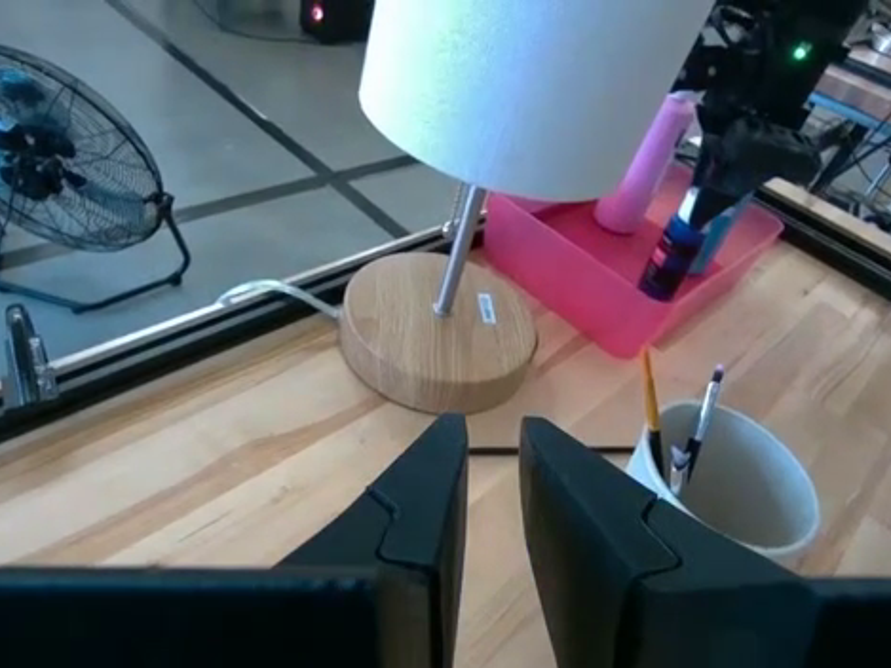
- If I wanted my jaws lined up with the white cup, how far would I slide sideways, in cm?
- right: 14.6 centimetres
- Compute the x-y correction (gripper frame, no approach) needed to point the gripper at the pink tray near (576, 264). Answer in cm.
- right: 9.7 centimetres and down: 4.9 centimetres
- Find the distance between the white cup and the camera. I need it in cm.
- 30.9 centimetres
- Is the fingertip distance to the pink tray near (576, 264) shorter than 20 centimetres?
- nope
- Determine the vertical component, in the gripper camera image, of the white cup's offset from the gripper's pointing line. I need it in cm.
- down: 12.0 centimetres
